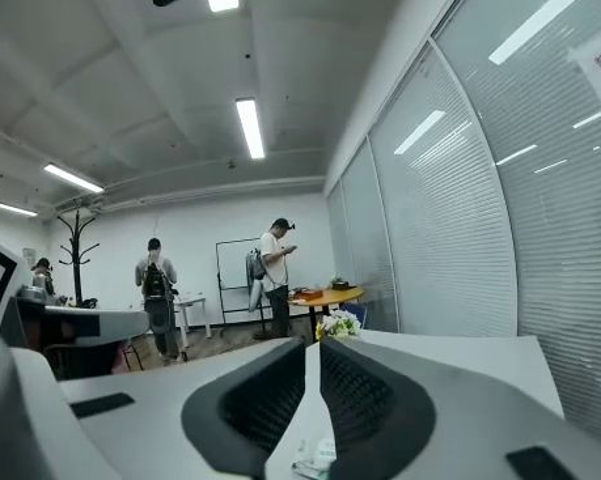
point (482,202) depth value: 2.5 ft.
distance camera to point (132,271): 13.0 ft.
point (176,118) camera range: 9.0 ft.
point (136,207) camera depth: 13.9 ft.
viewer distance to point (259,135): 8.1 ft.
